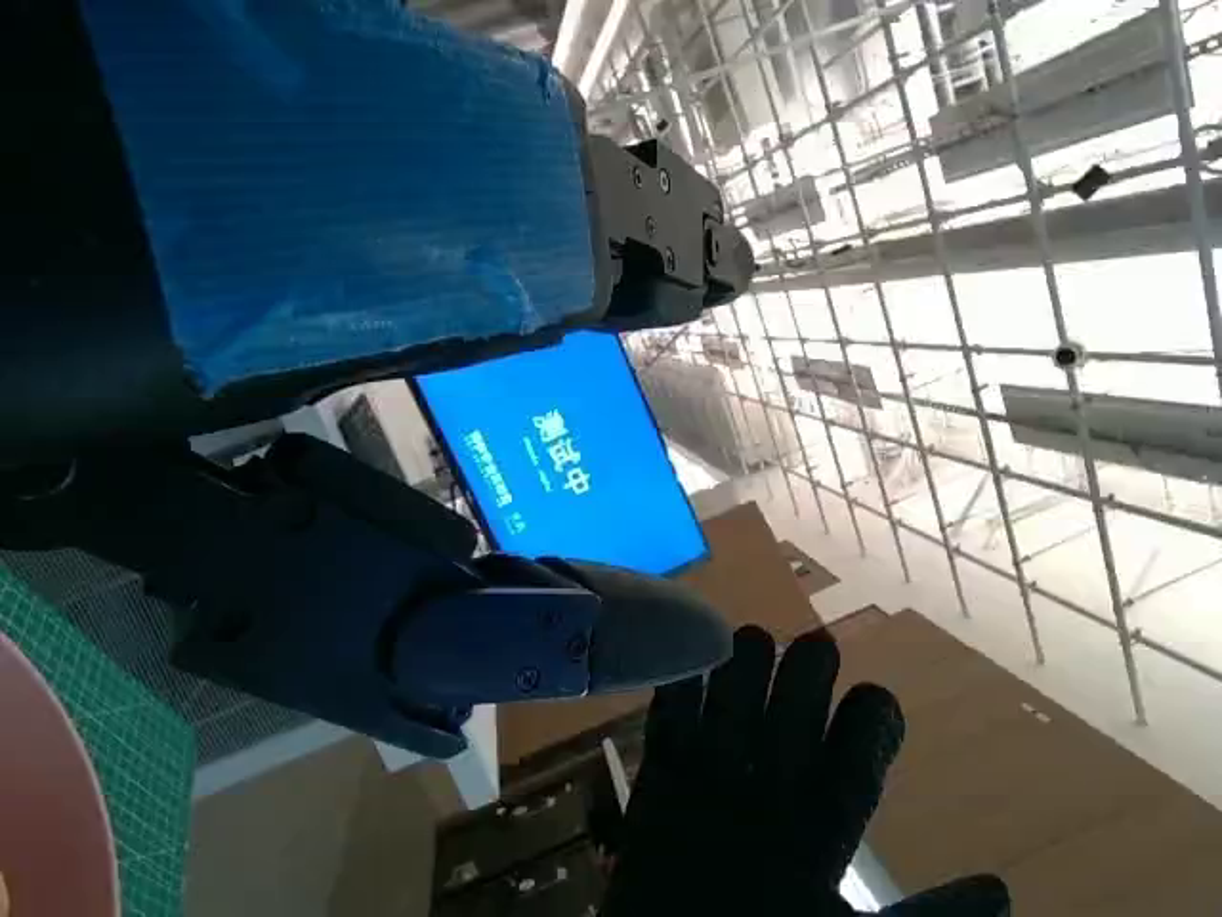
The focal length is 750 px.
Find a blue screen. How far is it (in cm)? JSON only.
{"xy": [564, 461], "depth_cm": 124.0}
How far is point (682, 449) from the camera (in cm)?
569.9
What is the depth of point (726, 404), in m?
5.700
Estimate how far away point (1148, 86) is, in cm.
215.5
